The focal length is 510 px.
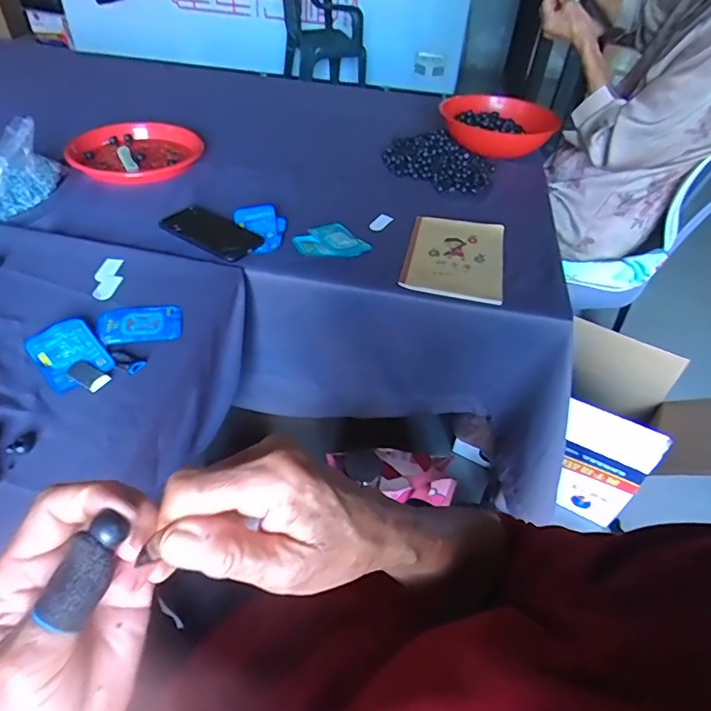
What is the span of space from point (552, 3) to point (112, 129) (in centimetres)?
82.4

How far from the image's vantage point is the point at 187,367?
60.5 cm

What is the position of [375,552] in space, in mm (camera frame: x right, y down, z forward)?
(10, 95, 244)

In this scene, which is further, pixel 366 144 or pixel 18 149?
pixel 366 144

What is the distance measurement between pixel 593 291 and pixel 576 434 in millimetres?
343

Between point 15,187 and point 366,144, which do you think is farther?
point 366,144

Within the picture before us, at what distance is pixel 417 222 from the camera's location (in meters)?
0.84

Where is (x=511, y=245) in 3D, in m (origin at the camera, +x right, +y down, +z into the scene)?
(0.244, -0.171, 0.791)

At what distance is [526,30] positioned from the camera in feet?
7.60

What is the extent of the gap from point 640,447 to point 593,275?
36.9 cm

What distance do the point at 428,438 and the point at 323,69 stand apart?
1.98 meters

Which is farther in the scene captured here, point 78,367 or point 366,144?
point 366,144

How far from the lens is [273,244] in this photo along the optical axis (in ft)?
2.50

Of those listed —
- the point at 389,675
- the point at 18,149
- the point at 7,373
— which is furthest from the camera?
the point at 18,149

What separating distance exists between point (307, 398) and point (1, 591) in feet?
2.23

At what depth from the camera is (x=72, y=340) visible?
0.58m

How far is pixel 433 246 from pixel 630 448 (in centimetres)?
51.3

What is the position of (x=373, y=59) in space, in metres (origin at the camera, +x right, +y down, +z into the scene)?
(0.090, -1.472, 2.515)

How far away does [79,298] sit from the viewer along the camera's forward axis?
2.106 ft

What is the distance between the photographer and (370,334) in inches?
31.11

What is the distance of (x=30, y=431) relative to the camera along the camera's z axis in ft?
1.60

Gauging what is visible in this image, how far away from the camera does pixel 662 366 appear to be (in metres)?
1.06

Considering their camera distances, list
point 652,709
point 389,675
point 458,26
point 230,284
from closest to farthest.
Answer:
1. point 652,709
2. point 389,675
3. point 230,284
4. point 458,26
